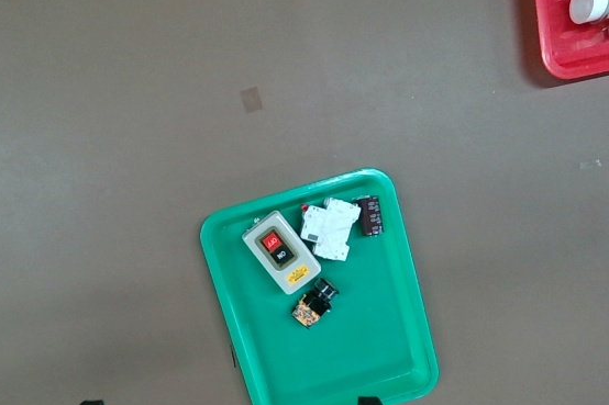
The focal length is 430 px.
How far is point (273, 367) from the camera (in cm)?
61.0
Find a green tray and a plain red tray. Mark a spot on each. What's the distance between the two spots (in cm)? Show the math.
Green tray: at (371, 346), depth ≈ 60.9 cm
Plain red tray: at (573, 49), depth ≈ 56.4 cm
Gap across the image ≈ 48.1 cm
Depth gap = 60.9 − 56.4 = 4.5 cm
Total distance = √(gap across the image² + depth gap²) = √(48.1² + 4.5²) = 48.3 cm
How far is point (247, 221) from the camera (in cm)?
57.2
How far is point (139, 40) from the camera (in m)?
0.545
